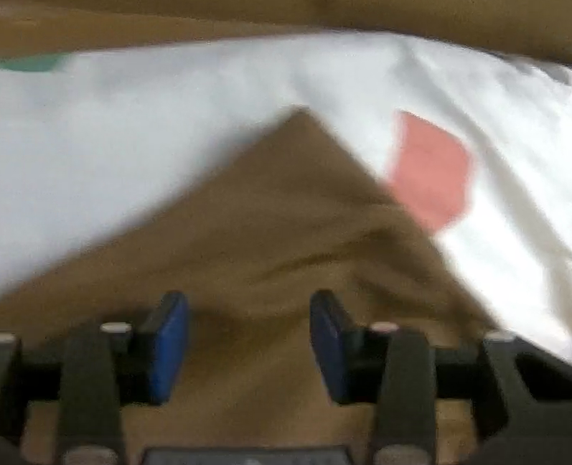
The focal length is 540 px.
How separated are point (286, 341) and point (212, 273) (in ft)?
0.121

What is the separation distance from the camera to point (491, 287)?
9.63 inches

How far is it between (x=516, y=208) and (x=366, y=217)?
0.321ft

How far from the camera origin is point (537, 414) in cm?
6.8

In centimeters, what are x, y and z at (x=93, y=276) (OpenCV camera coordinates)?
(-7.1, 1.7, 18.8)

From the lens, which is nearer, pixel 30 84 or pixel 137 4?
pixel 30 84

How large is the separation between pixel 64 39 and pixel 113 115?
0.205ft

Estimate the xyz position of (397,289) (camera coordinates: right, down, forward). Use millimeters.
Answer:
(47, 24, 219)

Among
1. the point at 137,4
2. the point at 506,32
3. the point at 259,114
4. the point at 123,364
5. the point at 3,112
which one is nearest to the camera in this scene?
the point at 123,364

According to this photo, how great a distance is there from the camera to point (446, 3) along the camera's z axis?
0.315 metres

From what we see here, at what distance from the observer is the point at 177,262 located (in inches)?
7.79

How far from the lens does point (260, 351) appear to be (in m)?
0.186

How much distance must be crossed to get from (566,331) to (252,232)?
16.9 centimetres

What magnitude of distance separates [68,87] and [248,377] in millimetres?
154

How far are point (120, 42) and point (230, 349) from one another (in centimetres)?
17.2

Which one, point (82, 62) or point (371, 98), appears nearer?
point (82, 62)

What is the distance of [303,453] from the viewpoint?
6.3cm

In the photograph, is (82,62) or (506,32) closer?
(82,62)

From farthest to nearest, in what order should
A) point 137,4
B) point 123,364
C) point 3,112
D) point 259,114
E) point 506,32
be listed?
point 506,32, point 137,4, point 259,114, point 3,112, point 123,364

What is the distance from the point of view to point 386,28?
33.4 centimetres

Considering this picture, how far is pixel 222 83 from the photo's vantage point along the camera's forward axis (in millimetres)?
248

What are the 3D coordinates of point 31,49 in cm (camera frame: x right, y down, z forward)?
(-12.9, -9.2, 23.5)

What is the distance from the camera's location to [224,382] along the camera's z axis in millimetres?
180
